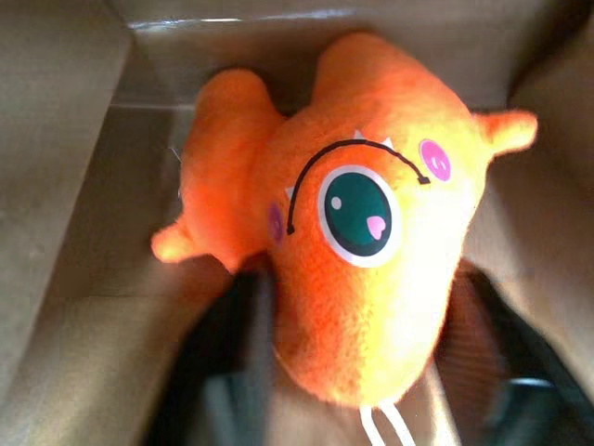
1. Need depth of the surface at [457, 133] from the camera.
Approximately 9.3 cm
2. Determine whether the surface at [513, 135] is located at a distance greater than 20 cm from the camera.
No
3. Estimate the distance from the camera to the orange fish toy at pixel [357, 218].
Approximately 7.6 cm
4. Range to the surface at [544, 345]?
Approximately 6.8 cm
